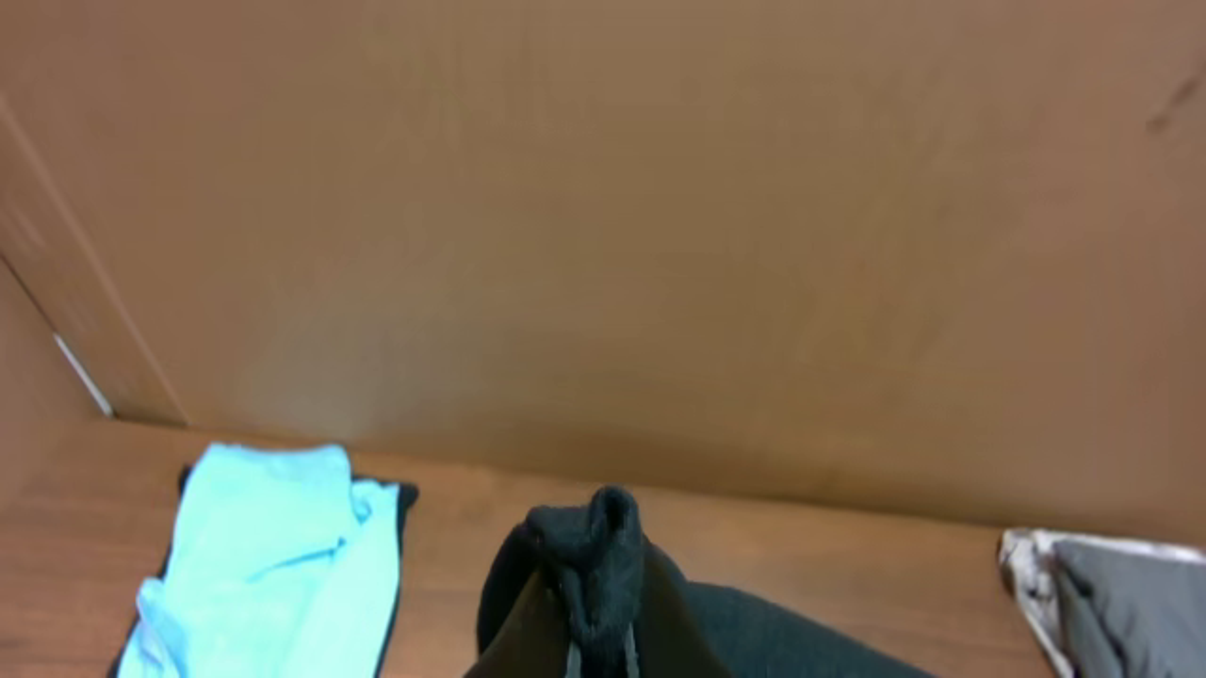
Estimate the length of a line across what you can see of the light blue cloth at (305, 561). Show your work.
Physical size ≈ 22.3 cm
Opposite edges: (168, 561), (398, 561)
Apparent size = 398 − 168 = 230 px
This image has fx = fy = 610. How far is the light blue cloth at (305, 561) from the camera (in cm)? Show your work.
Distance from the camera = focal length × physical size ÷ apparent size = 610 × 22.3 ÷ 230 = 59.1 cm
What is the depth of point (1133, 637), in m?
0.646
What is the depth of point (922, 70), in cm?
42.5
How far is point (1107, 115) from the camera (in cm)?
45.1
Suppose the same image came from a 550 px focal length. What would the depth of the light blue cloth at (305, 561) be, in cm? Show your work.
Distance from the camera = focal length × physical size ÷ apparent size = 550 × 22.3 ÷ 230 = 53.3 cm
